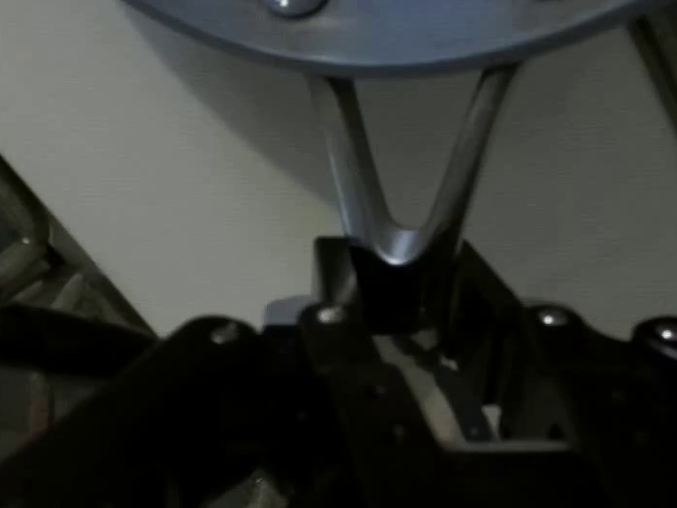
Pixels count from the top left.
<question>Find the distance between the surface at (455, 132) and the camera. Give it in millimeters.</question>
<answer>198 millimeters.</answer>
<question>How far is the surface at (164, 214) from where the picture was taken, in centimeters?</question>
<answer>21.2 centimeters.</answer>
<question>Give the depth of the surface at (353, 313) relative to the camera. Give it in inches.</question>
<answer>5.0 inches.</answer>
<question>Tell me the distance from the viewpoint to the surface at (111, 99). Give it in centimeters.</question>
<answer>19.8 centimeters.</answer>
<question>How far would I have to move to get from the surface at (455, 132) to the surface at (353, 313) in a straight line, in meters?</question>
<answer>0.089 meters.</answer>
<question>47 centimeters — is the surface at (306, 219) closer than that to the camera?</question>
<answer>Yes.</answer>
